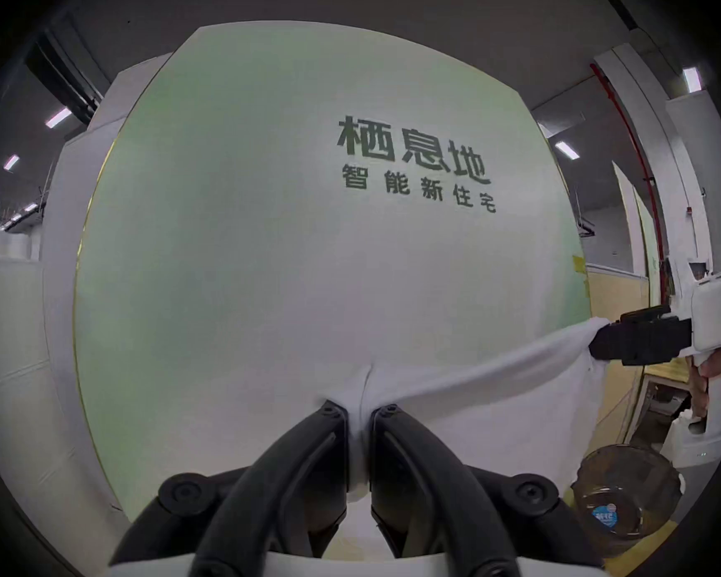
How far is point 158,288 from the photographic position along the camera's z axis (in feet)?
0.725

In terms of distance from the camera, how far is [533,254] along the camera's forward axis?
412mm

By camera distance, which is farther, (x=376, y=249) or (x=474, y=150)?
(x=474, y=150)

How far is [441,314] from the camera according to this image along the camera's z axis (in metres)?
0.323

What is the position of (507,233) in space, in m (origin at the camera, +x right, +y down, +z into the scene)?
(0.285, -0.109, 0.395)

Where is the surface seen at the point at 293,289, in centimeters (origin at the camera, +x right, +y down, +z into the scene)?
(-7.9, 0.1, 27.2)

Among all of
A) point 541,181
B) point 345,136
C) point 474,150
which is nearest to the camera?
point 345,136

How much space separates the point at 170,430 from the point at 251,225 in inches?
11.24

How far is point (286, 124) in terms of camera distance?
30.2 cm

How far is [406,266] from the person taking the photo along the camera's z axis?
0.319m

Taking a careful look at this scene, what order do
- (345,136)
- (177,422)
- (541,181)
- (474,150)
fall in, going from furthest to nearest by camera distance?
(541,181) → (474,150) → (345,136) → (177,422)

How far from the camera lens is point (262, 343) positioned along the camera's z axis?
0.252 metres

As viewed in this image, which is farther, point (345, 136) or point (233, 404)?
point (345, 136)

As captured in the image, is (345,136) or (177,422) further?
(345,136)

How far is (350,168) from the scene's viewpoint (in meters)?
0.319

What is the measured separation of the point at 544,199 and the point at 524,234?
19.2 centimetres

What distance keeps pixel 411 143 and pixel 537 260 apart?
1.147ft

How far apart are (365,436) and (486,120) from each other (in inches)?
27.71

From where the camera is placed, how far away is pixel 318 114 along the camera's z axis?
12.63 inches

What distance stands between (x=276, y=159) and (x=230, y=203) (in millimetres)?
92

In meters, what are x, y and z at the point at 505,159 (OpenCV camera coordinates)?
(0.344, -0.310, 0.443)

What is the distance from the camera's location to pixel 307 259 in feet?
0.925

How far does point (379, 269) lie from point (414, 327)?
0.091 metres
